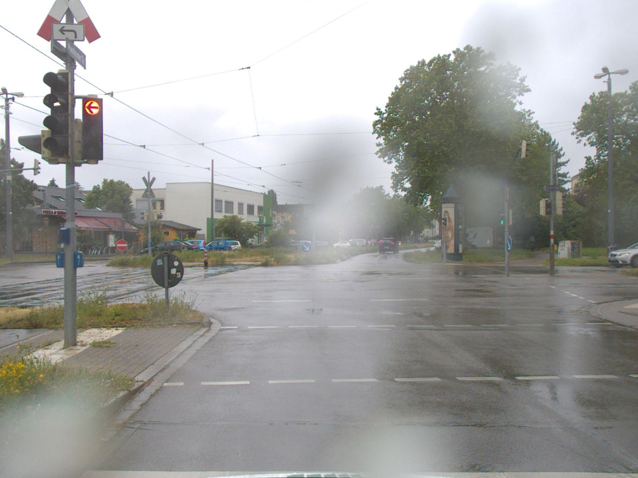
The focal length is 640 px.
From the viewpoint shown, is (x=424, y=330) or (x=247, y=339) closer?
(x=247, y=339)

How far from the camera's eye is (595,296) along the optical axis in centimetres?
1701

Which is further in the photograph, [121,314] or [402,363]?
[121,314]

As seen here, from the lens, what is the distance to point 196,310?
12.1m

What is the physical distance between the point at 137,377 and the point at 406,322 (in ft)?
20.0

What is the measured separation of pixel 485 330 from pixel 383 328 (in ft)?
5.52

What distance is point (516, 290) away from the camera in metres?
18.4

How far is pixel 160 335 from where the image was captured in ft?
32.0

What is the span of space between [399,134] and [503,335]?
148 feet

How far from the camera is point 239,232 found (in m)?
77.7

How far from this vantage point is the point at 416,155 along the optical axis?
50.9 metres

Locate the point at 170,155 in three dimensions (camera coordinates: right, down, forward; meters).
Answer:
(-2.14, -1.15, 9.24)

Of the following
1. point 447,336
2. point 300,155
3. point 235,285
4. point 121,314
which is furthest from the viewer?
point 300,155

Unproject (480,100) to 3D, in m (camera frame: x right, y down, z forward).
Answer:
(12.04, -9.81, 48.22)

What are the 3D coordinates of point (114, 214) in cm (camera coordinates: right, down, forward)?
(-2119, -248, 6632)

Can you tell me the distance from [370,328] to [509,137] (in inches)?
1586

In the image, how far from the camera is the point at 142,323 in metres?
10.7

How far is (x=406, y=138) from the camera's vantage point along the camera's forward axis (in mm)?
51281

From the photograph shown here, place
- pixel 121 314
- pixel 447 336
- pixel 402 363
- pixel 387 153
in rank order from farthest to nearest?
pixel 387 153, pixel 121 314, pixel 447 336, pixel 402 363

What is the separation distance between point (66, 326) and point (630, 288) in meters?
15.6

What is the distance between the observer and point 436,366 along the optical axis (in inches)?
305

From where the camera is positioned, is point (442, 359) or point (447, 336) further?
point (447, 336)

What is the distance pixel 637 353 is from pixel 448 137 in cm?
4264
